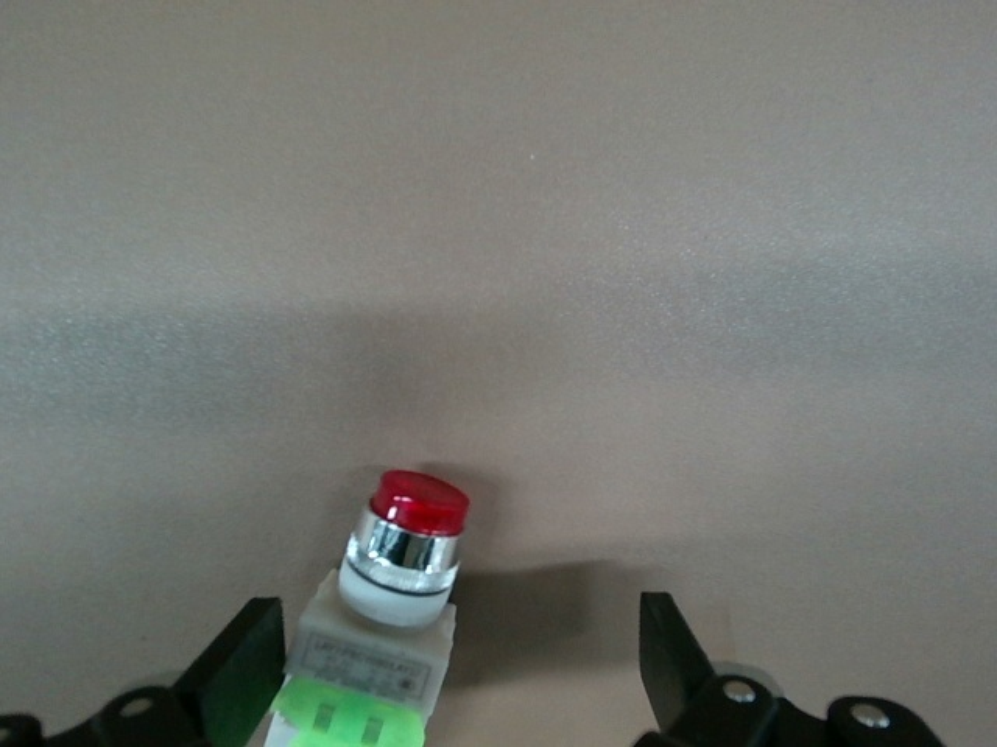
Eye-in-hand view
- tool tip to the red button, in tool frame
A) 1.0 cm to the left, 3.5 cm down and 1.7 cm back
B) 1.0 cm to the left, 3.5 cm up and 1.7 cm back
- B)
